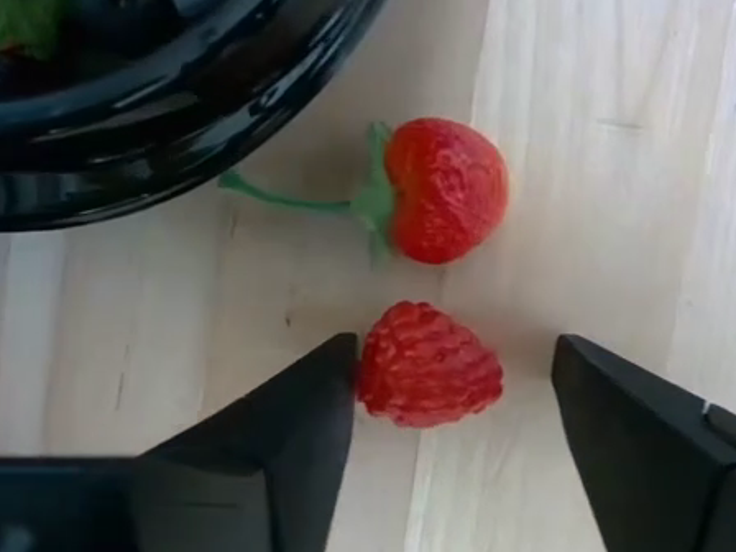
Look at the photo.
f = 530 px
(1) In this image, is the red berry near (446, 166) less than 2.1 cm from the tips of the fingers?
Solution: no
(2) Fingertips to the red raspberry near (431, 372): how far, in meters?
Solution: 0.019 m
